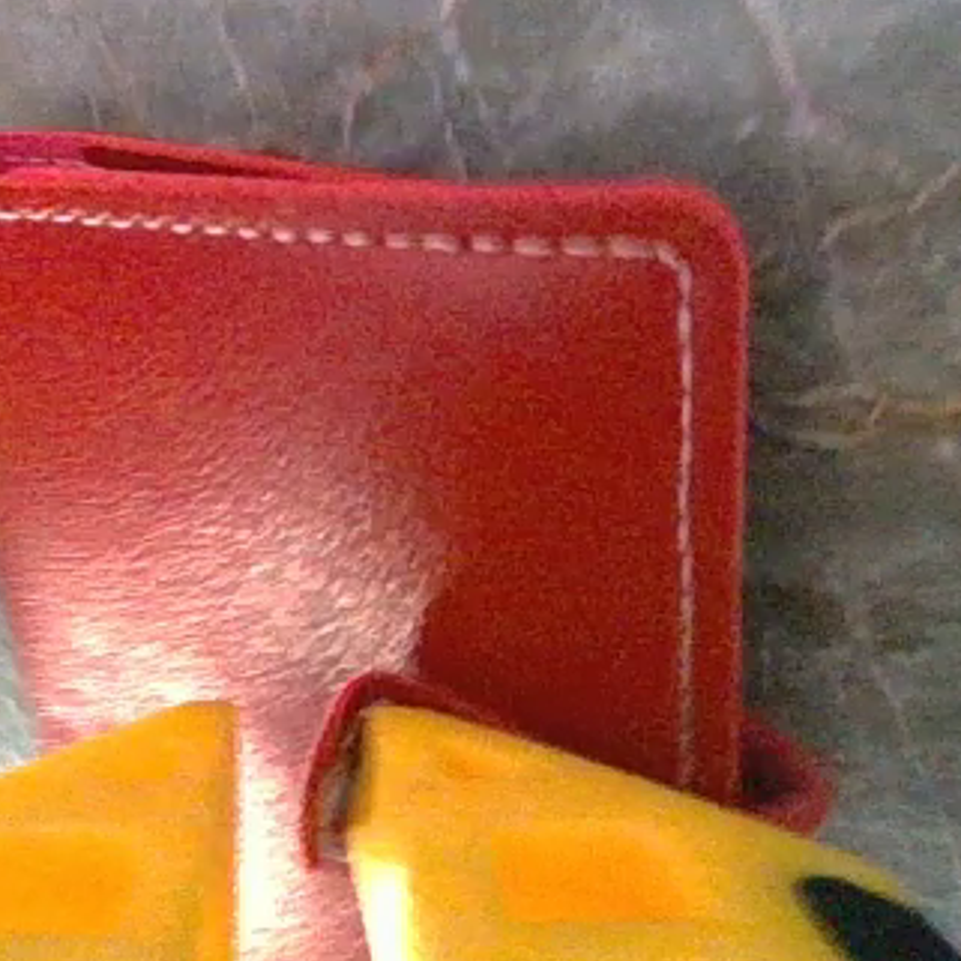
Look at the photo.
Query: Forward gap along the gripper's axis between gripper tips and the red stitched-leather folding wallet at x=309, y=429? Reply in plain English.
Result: 0.6cm forward.
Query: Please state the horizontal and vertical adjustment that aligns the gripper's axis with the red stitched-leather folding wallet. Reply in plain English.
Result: 0.0cm to the left and 2.7cm up should do it.
